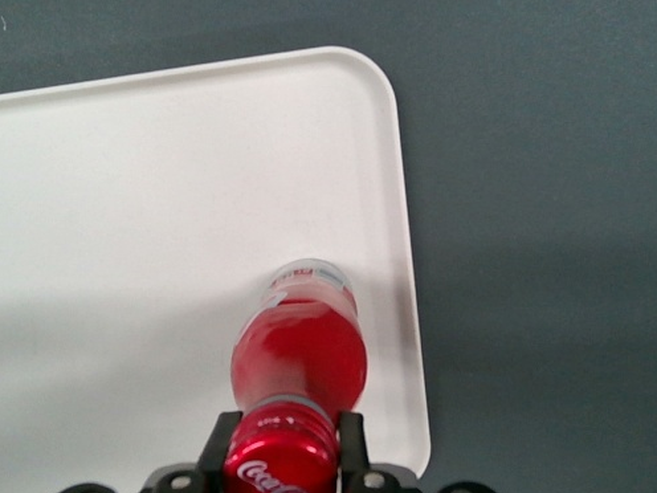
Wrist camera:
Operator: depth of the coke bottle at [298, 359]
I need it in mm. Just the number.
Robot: 164
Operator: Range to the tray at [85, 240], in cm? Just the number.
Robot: 29.2
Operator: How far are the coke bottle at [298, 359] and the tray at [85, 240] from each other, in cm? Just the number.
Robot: 18.8
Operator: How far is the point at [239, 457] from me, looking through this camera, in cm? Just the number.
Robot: 11.8
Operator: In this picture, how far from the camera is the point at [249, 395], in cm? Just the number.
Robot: 15.6
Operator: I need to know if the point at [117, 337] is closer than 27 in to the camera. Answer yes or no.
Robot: Yes
